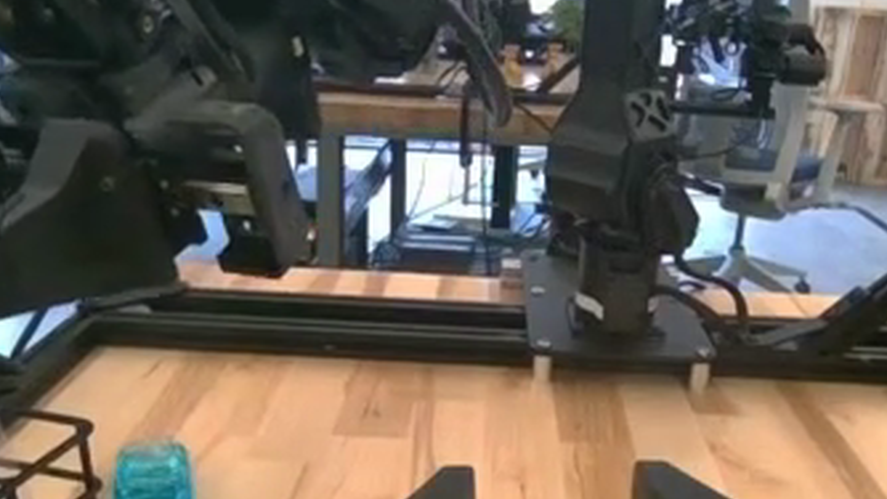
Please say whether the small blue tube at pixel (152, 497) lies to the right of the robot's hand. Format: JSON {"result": false}
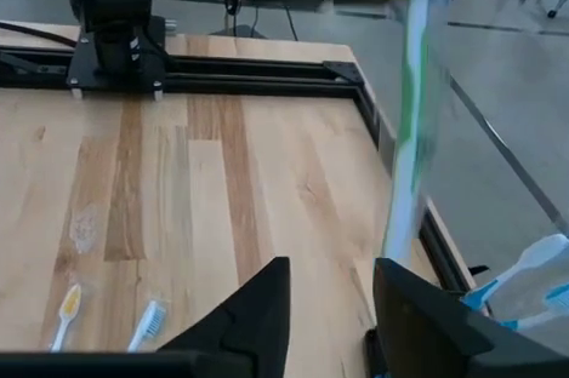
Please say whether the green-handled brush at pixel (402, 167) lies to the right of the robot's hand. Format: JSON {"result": true}
